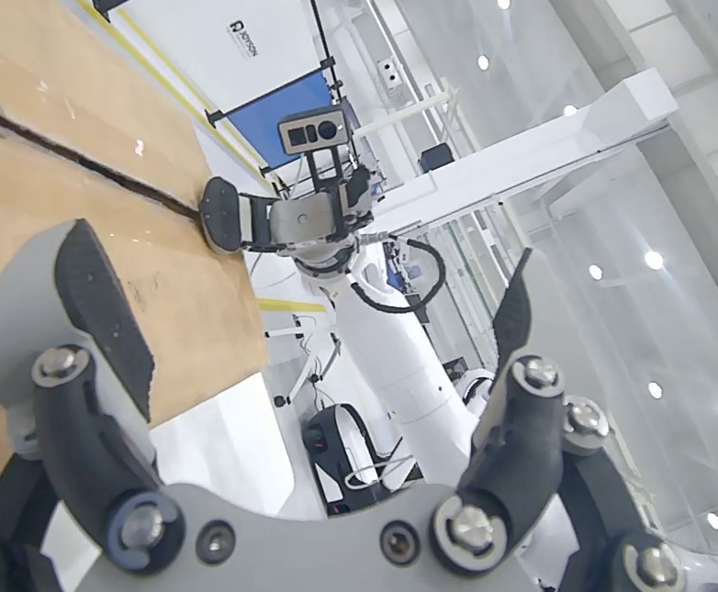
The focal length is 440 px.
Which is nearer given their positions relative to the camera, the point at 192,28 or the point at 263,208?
the point at 263,208

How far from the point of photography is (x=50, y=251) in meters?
0.084

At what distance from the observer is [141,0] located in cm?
211.5

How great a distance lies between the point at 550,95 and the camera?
5.443 metres

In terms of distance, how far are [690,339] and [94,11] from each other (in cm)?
661.2

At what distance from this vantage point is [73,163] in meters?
0.183

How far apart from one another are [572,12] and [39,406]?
617.2 centimetres

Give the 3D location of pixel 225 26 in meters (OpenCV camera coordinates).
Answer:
(-0.843, -1.723, 2.519)

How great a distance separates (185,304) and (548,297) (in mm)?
208

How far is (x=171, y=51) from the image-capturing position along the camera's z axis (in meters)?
2.569

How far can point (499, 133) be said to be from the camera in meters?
6.038

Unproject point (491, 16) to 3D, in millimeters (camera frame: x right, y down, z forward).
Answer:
(1771, -3665, 5480)

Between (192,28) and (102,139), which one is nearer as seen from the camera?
(102,139)

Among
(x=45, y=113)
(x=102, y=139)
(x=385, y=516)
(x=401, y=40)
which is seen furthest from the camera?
(x=401, y=40)

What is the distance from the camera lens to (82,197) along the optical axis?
0.180 m

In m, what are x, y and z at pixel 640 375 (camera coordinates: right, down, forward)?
(3.763, 1.065, 6.378)

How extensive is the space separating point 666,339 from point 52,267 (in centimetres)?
692.5

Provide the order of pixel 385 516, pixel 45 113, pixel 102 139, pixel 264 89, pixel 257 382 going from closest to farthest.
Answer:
1. pixel 385 516
2. pixel 45 113
3. pixel 102 139
4. pixel 257 382
5. pixel 264 89

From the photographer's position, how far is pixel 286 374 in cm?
326.2

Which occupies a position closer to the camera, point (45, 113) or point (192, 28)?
point (45, 113)

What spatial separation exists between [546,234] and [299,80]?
4.724 m

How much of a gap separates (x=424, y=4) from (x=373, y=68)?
1.306 metres

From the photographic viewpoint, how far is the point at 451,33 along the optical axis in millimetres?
6236
